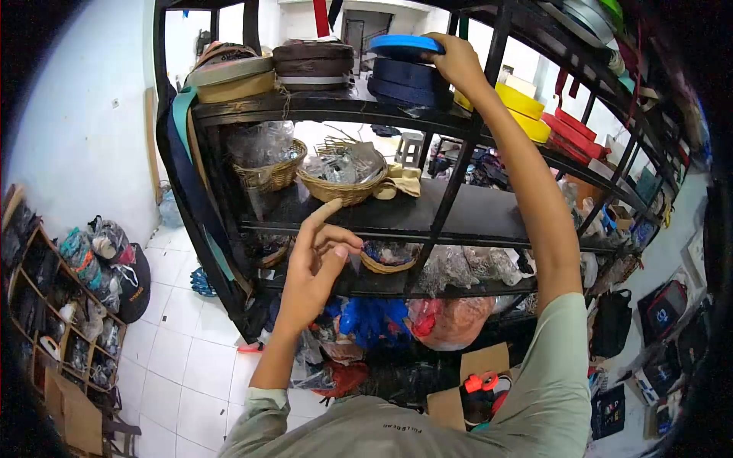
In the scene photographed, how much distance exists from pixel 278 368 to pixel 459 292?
69.0 cm

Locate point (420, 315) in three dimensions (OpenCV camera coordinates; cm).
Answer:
(19.4, 25.9, 76.2)

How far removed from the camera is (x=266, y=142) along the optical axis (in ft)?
1.709

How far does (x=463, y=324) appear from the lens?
2.658 feet

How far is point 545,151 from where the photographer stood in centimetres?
35.5

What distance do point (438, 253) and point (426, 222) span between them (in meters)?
0.169

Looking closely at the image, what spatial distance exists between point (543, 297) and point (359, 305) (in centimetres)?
60.9

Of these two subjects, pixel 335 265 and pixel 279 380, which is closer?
pixel 335 265

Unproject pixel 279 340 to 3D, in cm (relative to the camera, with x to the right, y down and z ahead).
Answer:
(-10.9, 12.9, 27.1)

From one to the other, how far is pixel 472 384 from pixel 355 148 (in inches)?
38.53

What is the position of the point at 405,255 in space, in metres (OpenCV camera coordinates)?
(0.122, 0.045, 0.688)

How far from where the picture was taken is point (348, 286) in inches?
29.84

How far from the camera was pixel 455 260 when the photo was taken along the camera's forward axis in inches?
30.27

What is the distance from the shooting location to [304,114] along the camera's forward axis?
12.81 inches

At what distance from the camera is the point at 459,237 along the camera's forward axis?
1.798ft

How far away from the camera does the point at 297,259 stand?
0.832ft

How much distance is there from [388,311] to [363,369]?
0.726m

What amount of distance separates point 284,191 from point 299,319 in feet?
1.336

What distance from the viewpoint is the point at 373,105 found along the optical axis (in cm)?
32.2
